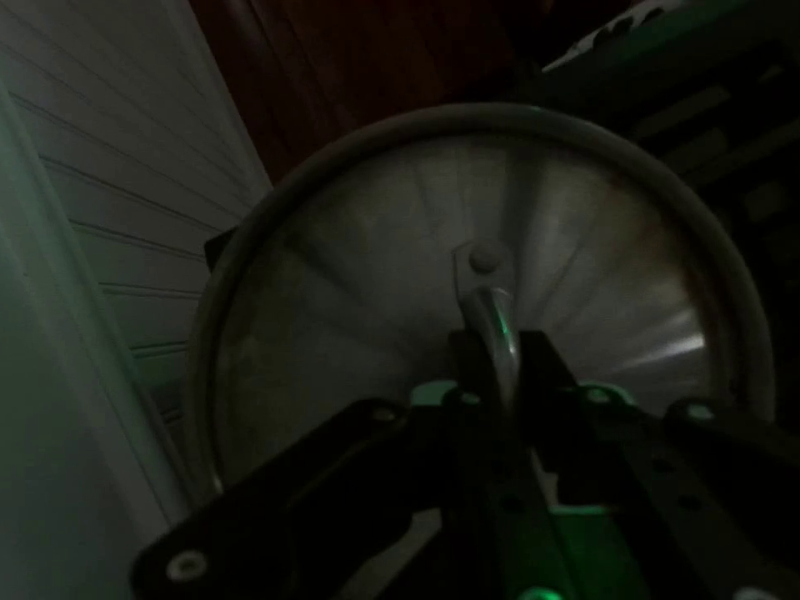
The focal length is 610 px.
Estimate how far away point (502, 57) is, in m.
1.338
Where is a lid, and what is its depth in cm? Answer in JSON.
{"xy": [327, 319], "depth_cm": 19.3}
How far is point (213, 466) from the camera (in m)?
0.190
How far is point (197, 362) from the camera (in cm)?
19.4
